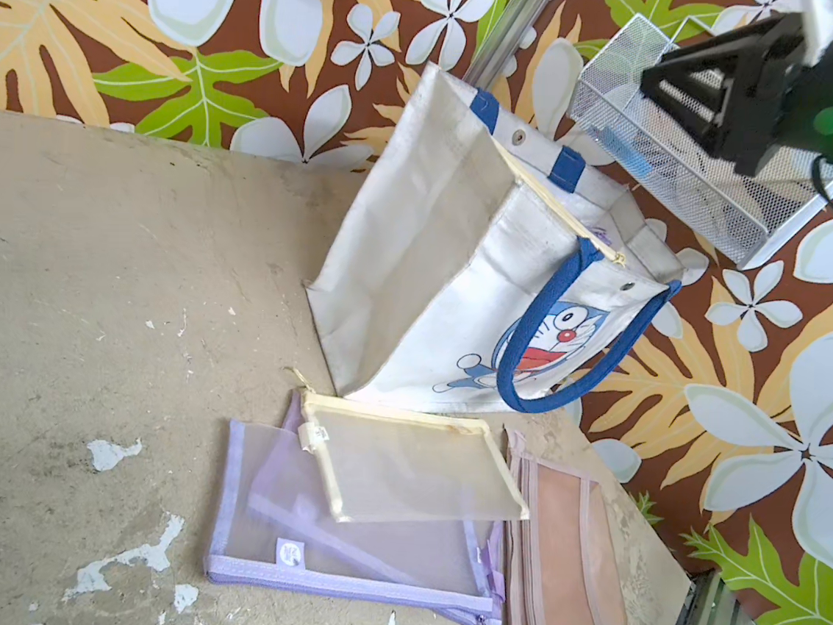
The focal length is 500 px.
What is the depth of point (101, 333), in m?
0.354
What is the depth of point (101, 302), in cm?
36.9
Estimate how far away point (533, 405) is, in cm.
49.4
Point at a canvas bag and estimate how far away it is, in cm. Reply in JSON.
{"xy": [473, 259], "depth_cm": 36.3}
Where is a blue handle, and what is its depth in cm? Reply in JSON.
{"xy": [587, 253], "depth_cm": 35.5}
